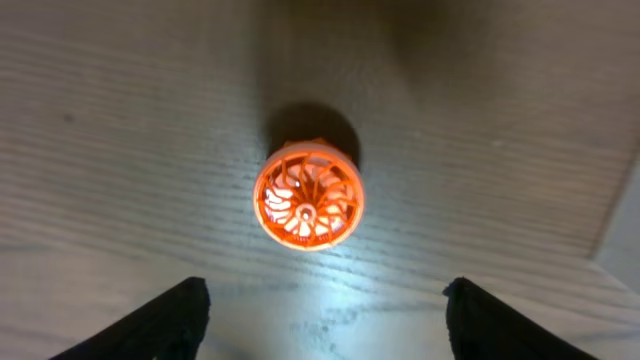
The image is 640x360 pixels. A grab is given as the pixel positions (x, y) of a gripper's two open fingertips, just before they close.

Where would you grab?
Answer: [[237, 177], [379, 195]]

